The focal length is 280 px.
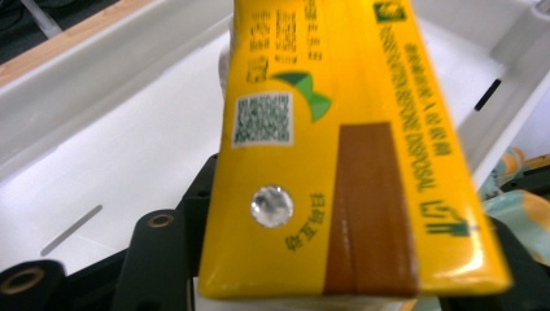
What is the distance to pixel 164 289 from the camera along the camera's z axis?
5.9cm

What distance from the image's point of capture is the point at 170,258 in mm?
66

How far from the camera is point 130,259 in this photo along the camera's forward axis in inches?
2.55

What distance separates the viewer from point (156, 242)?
70 mm

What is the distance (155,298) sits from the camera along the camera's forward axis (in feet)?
0.186

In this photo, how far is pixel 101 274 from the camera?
0.235 feet

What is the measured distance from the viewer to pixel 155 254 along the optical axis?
67 millimetres

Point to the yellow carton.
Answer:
(337, 149)
